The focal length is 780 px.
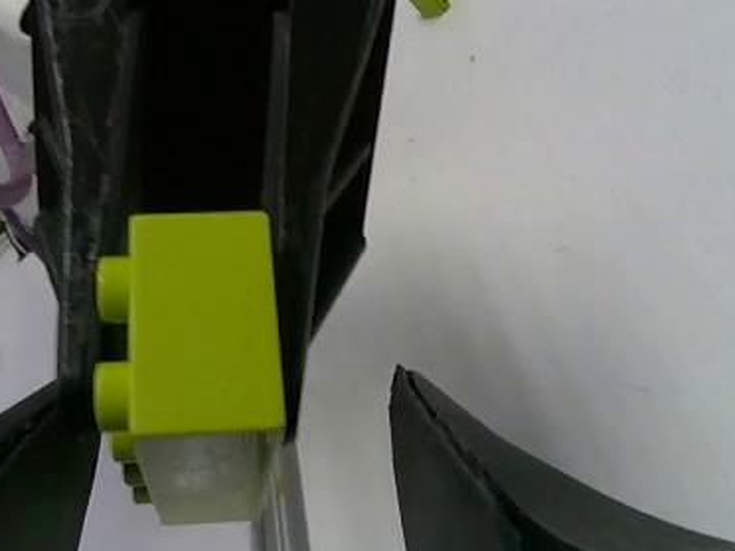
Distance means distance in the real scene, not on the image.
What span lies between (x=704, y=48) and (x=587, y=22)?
9.1 centimetres

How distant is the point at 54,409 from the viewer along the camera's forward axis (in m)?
0.114

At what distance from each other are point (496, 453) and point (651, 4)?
469 millimetres

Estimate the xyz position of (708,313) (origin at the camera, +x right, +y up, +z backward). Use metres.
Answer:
(0.159, -0.018, -0.381)

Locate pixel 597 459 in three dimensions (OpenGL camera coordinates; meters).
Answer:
(0.108, -0.087, -0.377)

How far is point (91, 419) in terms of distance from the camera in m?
0.126

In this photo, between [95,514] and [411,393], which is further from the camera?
[95,514]

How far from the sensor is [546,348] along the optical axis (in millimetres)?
424

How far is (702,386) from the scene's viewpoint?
0.366 meters

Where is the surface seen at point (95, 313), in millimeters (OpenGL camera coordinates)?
(-40, -6, -110)

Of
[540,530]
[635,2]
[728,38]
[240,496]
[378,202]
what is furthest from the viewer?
[378,202]

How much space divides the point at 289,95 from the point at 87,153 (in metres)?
0.033

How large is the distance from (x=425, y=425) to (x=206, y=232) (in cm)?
4.2

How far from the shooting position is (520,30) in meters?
0.566

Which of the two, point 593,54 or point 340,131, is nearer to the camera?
point 340,131

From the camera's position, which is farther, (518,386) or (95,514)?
(95,514)

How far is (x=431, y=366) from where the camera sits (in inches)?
18.39

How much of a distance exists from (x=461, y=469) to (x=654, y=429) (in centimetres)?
30.2

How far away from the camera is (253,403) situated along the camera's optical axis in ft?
0.315

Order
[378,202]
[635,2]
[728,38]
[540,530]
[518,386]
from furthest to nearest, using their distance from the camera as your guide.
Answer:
[378,202]
[635,2]
[728,38]
[518,386]
[540,530]

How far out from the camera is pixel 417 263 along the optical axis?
517 millimetres

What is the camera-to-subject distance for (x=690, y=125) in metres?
0.440

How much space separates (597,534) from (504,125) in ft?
1.565
